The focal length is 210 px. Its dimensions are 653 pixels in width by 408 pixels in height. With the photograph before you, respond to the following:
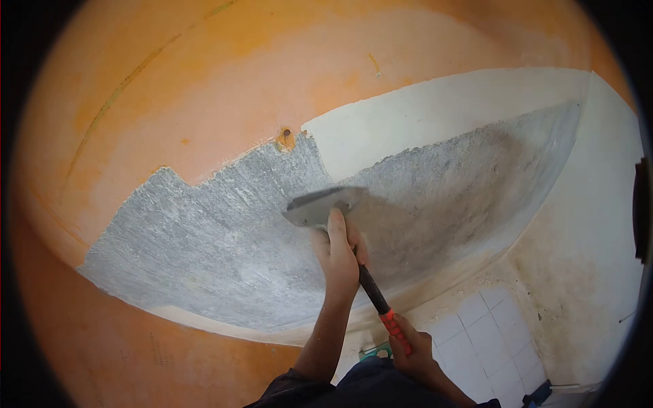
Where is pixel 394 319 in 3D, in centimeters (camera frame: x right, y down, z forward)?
(9.8, 16.7, 27.9)

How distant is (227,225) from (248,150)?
5.24 inches

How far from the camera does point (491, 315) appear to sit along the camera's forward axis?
1.429 meters

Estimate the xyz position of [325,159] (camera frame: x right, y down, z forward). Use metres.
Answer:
(-0.006, -0.063, 0.254)

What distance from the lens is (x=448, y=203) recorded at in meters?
0.417

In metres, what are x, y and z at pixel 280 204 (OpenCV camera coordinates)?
(-0.070, -0.009, 0.289)

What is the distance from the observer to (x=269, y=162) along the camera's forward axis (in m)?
0.235

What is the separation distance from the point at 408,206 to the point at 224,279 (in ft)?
1.355

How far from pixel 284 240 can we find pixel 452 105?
1.128 ft

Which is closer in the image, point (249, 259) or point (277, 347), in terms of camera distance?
point (249, 259)

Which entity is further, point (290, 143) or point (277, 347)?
point (277, 347)

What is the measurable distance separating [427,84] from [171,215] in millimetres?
384

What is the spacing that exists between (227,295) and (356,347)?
1.576 m

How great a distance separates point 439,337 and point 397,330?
1.767 m

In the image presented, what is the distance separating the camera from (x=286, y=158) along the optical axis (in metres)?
0.238

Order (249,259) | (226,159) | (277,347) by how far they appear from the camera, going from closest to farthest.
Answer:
(226,159) < (249,259) < (277,347)

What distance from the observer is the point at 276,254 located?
379 mm

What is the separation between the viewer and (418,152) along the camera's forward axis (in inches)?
11.15

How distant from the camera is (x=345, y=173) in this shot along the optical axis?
0.280 metres

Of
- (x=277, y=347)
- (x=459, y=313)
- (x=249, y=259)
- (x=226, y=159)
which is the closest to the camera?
(x=226, y=159)

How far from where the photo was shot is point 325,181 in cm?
28.2

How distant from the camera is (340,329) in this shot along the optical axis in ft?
1.012

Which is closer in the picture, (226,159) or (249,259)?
(226,159)
